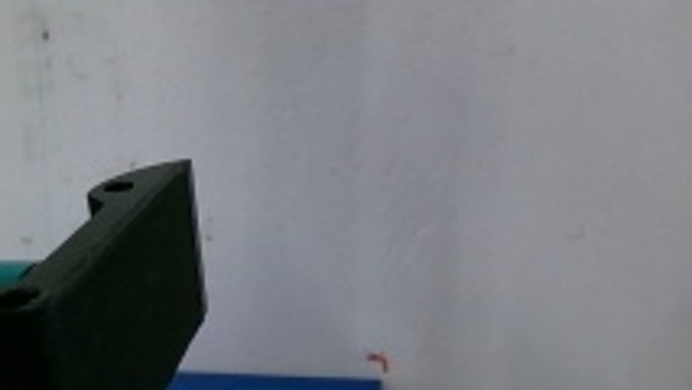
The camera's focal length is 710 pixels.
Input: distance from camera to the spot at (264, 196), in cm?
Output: Close to 31.4 centimetres.
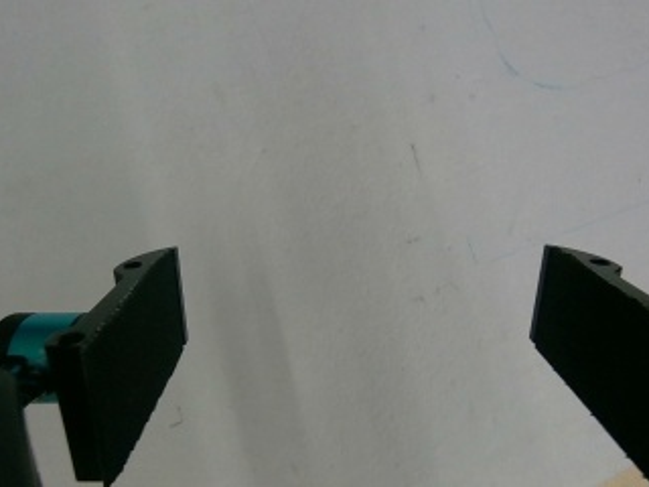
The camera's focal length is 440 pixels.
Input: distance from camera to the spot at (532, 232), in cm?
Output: Close to 22.4 centimetres.
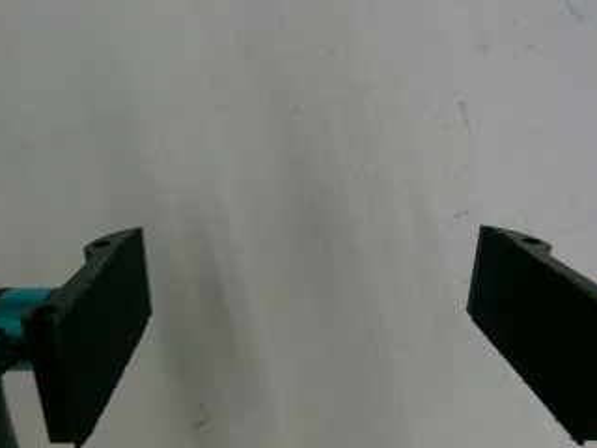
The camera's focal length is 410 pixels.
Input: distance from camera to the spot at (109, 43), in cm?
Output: Close to 14.1 centimetres.
